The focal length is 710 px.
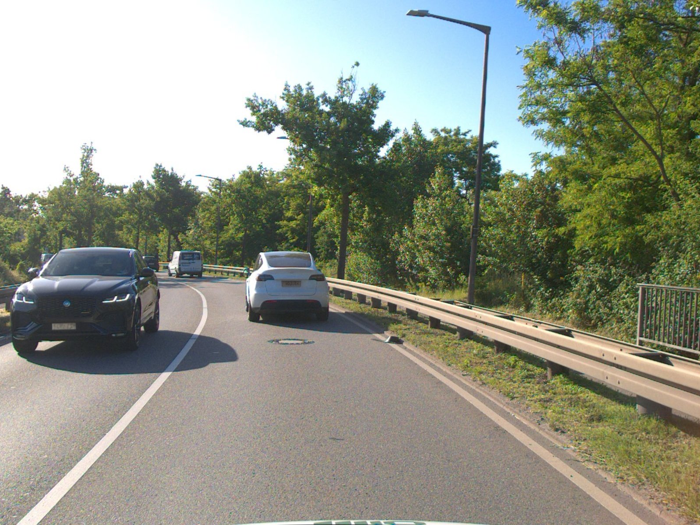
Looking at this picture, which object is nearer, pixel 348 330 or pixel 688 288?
pixel 688 288

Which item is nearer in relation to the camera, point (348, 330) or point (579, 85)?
point (579, 85)

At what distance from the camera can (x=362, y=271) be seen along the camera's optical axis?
1591 inches

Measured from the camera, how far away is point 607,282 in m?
15.4

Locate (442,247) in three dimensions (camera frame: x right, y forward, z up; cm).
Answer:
(429, 3306, 66)

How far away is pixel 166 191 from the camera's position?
233 ft

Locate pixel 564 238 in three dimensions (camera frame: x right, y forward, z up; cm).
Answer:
(528, 1752, 57)

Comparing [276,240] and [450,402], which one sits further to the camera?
[276,240]

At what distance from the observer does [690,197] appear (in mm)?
12697

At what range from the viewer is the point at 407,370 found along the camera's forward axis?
9.71 m

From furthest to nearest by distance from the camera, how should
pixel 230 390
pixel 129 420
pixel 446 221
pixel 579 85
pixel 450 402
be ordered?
pixel 446 221 → pixel 579 85 → pixel 230 390 → pixel 450 402 → pixel 129 420

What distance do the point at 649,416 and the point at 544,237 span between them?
38.3ft

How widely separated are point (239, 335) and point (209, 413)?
663 cm

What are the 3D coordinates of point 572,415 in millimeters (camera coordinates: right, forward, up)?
(2005, 6433, -1314)

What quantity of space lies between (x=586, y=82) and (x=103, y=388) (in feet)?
32.0

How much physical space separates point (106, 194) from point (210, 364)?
49.5m

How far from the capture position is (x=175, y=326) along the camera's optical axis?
15.5 metres

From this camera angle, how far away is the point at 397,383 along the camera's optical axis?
850 centimetres

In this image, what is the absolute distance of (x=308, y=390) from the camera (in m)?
8.13

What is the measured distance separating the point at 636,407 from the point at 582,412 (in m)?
0.46

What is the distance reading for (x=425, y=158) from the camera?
130 feet

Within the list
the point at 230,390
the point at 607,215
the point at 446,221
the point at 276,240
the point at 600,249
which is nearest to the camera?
the point at 230,390

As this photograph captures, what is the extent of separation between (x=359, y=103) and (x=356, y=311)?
10730 millimetres
